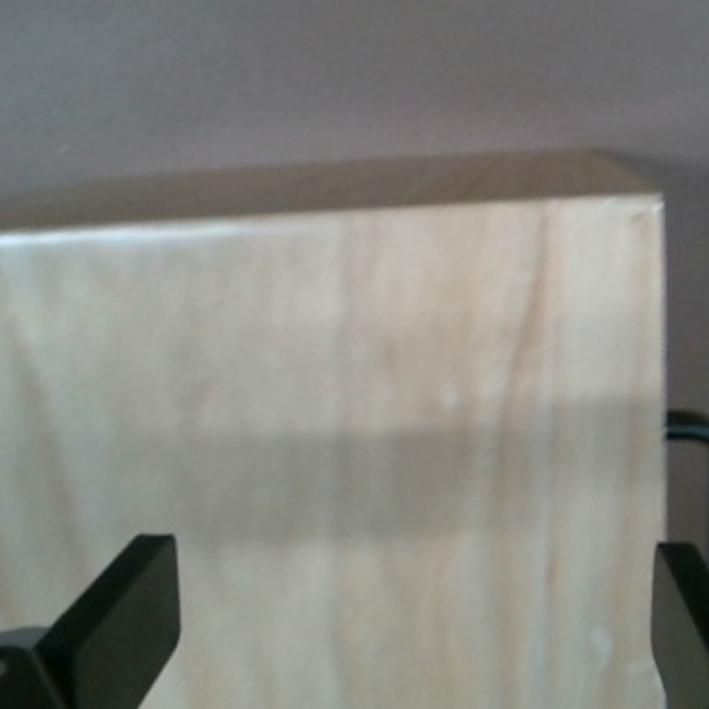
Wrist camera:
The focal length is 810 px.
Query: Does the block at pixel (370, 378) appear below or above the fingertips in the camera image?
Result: In the camera image, the block at pixel (370, 378) is above the fingertips.
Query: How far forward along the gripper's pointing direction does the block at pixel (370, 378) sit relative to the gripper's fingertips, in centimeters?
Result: Around 7.3 cm to go.
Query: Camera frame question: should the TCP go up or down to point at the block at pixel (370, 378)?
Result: Move up in the image.
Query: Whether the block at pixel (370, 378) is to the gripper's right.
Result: No.
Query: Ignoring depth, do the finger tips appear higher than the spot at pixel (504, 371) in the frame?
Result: No.
